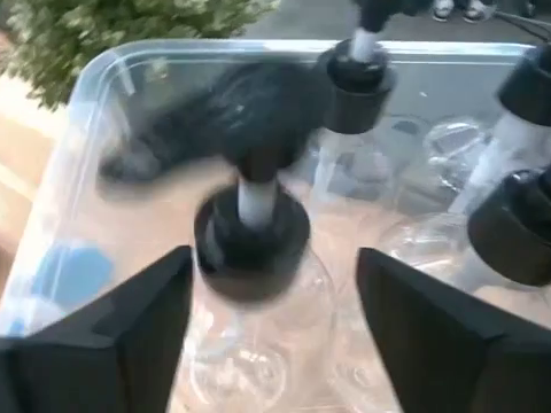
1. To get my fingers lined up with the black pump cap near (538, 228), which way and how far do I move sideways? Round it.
7 cm right.
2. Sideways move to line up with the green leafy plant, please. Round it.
11 cm left.
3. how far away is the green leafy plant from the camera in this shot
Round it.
20 cm.
